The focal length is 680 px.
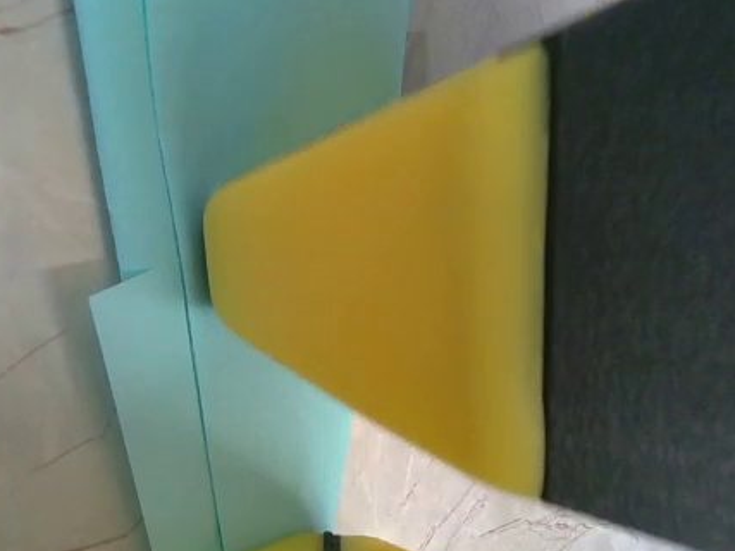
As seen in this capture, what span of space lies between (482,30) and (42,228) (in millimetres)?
84

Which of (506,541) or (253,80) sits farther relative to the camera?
(506,541)

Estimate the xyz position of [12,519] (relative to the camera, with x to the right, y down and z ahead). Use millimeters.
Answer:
(-34, 23, 61)

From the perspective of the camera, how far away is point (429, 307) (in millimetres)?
51

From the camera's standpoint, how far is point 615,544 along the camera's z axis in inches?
7.84

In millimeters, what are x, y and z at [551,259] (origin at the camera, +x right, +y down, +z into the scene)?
(13, -1, 47)

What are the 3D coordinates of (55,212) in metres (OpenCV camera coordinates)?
(-0.029, -0.006, 0.062)

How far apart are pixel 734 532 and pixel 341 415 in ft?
0.186

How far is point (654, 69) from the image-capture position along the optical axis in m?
0.043

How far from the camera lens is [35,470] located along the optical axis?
62 mm

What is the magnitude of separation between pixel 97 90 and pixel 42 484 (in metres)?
0.038

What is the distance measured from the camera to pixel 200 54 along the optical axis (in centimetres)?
7.3

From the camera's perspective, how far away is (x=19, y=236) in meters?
0.060

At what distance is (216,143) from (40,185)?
0.068 feet

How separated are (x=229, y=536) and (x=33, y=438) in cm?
2.9

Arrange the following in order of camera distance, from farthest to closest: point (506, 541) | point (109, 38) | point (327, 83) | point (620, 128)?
point (506, 541), point (327, 83), point (109, 38), point (620, 128)

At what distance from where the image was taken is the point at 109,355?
0.067 metres

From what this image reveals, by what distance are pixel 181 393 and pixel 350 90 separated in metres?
0.046

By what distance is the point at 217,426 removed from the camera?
3.08 inches

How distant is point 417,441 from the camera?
0.055 metres

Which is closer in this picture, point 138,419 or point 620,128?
point 620,128

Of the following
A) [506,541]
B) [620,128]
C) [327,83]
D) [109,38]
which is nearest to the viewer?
[620,128]
